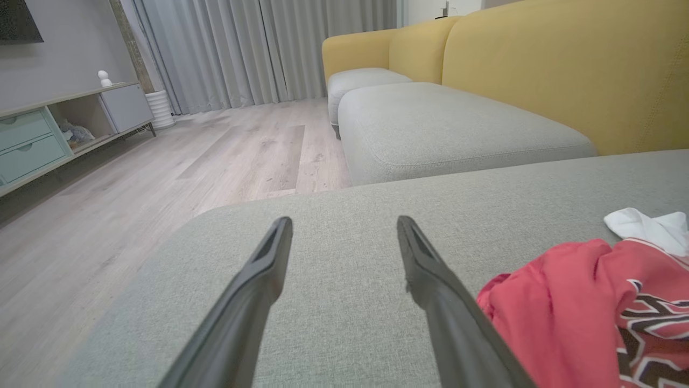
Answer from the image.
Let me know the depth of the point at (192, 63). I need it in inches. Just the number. 123.8
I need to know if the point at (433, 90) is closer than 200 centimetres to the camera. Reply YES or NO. YES
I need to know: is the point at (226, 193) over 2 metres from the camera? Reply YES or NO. NO
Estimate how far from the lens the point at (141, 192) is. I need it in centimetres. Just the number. 141.6
